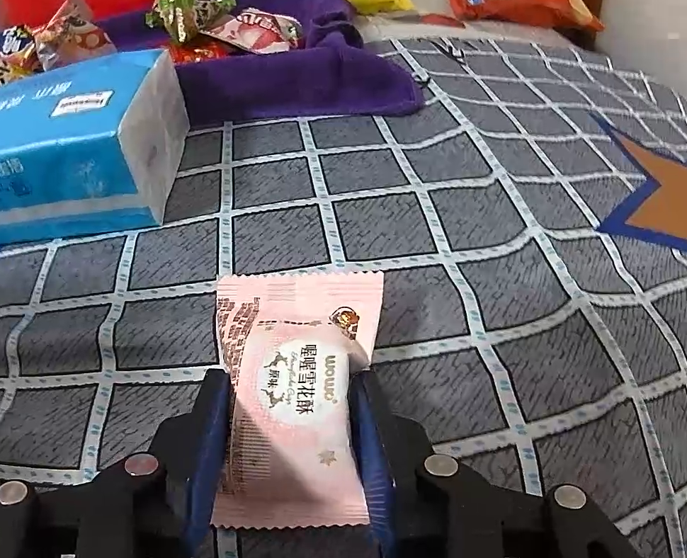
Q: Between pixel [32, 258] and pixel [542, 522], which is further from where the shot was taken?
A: pixel [32, 258]
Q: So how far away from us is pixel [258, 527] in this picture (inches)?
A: 4.0
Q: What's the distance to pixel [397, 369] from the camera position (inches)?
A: 5.3
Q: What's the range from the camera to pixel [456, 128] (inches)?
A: 8.8
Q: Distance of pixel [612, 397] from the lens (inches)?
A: 4.7
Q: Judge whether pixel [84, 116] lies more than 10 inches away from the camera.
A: nope
